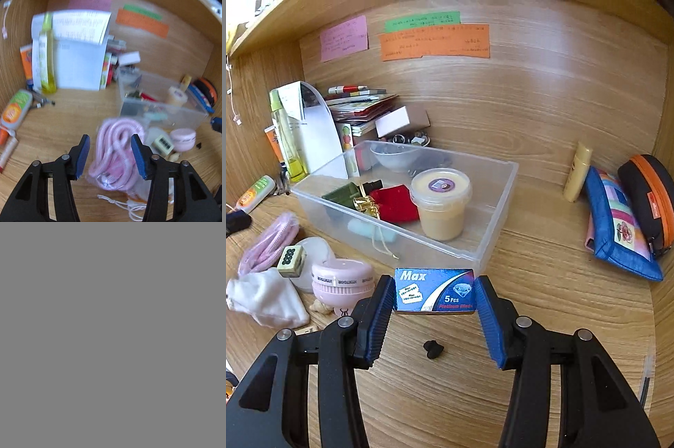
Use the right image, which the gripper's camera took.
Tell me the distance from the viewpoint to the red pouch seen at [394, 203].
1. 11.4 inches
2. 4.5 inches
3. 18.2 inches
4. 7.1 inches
1
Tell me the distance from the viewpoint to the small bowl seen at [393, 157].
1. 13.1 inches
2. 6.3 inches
1
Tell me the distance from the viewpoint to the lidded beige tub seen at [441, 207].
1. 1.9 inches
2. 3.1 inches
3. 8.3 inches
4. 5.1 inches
3
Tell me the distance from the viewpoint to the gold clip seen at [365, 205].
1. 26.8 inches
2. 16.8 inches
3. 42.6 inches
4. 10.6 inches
4
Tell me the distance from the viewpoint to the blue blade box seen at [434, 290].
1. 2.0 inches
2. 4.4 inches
2
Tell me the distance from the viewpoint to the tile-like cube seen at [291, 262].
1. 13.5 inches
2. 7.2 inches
2
